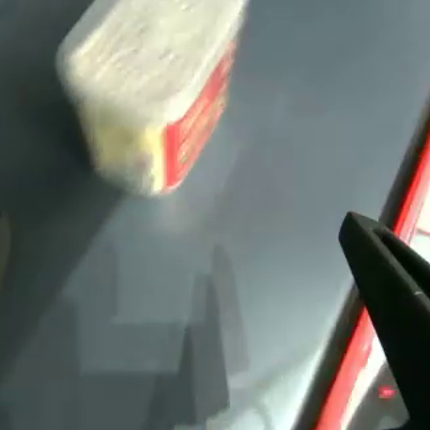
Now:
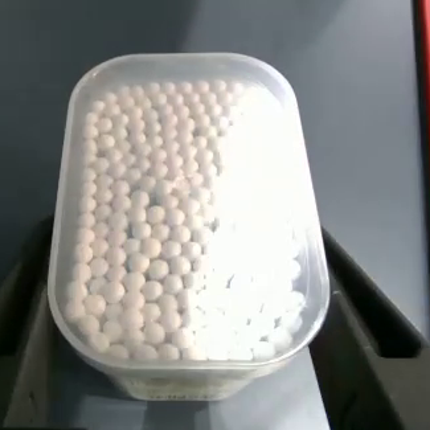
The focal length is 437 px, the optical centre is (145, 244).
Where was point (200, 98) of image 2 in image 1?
out of view
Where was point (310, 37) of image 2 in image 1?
out of view
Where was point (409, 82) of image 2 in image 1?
out of view
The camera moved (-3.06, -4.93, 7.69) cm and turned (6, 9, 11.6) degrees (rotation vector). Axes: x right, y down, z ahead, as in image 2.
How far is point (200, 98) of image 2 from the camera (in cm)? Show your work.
Match in image 1: out of view, so can't triangulate
Depth ≈ 12.5 cm
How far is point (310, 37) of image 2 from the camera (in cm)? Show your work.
Match in image 1: out of view, so can't triangulate
Depth ≈ 26.8 cm
